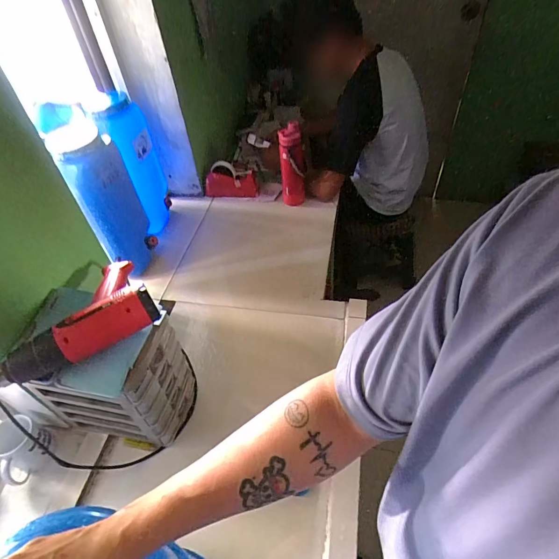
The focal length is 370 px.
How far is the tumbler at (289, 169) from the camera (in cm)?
122.6
